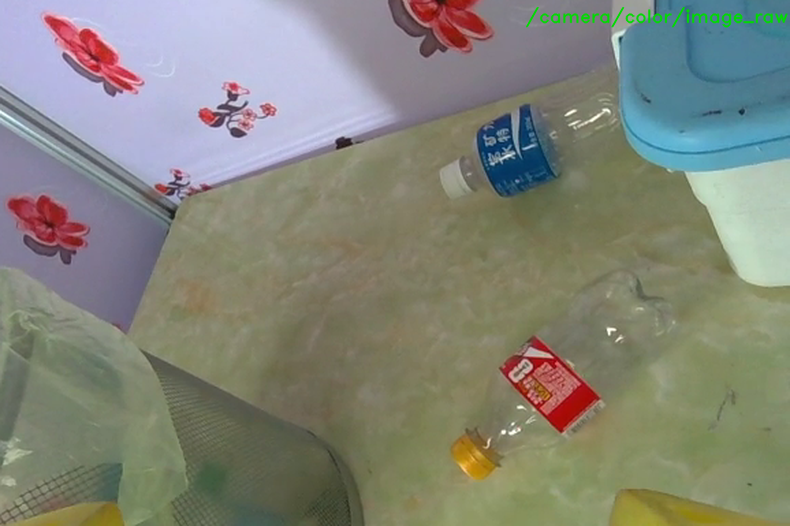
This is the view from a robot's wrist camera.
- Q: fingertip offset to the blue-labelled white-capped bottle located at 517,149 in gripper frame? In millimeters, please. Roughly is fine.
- 122 millimetres to the right, 16 millimetres up and 355 millimetres forward in the gripper frame.
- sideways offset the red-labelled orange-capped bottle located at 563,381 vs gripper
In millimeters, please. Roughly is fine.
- That's 120 millimetres to the right.
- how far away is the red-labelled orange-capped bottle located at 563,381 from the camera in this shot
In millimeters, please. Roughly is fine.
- Around 312 millimetres.
